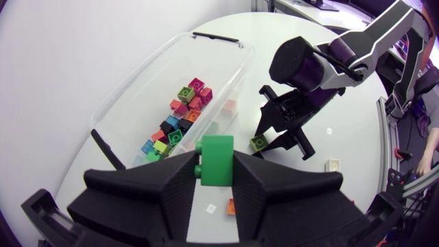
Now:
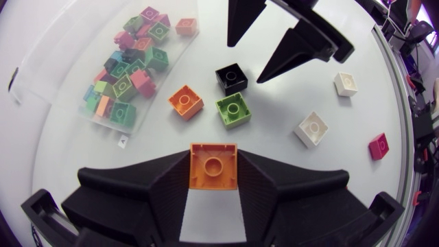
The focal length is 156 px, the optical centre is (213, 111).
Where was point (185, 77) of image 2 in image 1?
hidden
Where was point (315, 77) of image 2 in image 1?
[312, 161]
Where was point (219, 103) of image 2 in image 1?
hidden
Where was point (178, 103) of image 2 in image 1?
hidden
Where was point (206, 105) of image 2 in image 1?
hidden
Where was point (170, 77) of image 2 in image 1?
hidden
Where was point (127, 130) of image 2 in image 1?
hidden
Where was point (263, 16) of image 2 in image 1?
hidden
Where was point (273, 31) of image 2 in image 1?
hidden
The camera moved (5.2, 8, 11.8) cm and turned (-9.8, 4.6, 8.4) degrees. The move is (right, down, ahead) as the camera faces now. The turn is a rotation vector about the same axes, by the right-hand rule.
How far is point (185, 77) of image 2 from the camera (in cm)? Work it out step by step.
Same point in image 1: hidden, so can't triangulate
Depth by eye ≈ 22.8 cm
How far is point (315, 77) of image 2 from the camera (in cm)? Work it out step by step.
Same point in image 1: (312, 161)
Lens distortion: too large to triangulate
Depth by eye ≈ 20.0 cm
